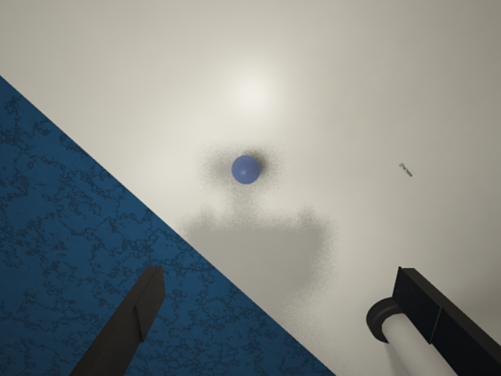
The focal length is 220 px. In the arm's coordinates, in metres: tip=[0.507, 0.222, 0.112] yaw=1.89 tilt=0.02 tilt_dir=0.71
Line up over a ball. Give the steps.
Ball: pixel (246, 169)
Where the gripper would land: (258, 167)
Error right in the picture ≈ -0.017 m
Error up in the picture ≈ 0.000 m
Picture right, in the arm's axes = (cos(yaw), sin(yaw)) = (cos(1.89), sin(1.89)) = (-0.314, 0.949)
Picture up, in the arm's axes = (-sin(yaw), cos(yaw)) = (-0.949, -0.314)
Move = error right * picture right + error up * picture up = -0.017 * (-0.314, 0.949) + 0.000 * (-0.949, -0.314) = (0.005, -0.016) m
Goal = tip + move = (0.507, 0.222) + (0.005, -0.016) = (0.512, 0.206) m
Length of the move = sqrt(0.005^2 + (-0.016)^2) = 0.017 m
Lined up to begin with (within 0.02 m)? 0.017 < 0.02, so yes
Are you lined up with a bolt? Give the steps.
Bolt: pixel (405, 169)
Where the gripper would land: (258, 167)
Error right in the picture ≈ 0.212 m
Error up in the picture ≈ -0.007 m
Picture right, in the arm's axes = (cos(yaw), sin(yaw)) = (cos(1.89), sin(1.89)) = (-0.314, 0.949)
Picture up, in the arm's axes = (-sin(yaw), cos(yaw)) = (-0.949, -0.314)
Move = error right * picture right + error up * picture up = 0.212 * (-0.314, 0.949) + (-0.007) * (-0.949, -0.314) = (-0.060, 0.203) m
Goal = tip + move = (0.507, 0.222) + (-0.060, 0.203) = (0.447, 0.425) m
Length of the move = sqrt((-0.060)^2 + 0.203^2) = 0.212 m
Lined up (within 0.02 m)? 0.212 >= 0.02, so no
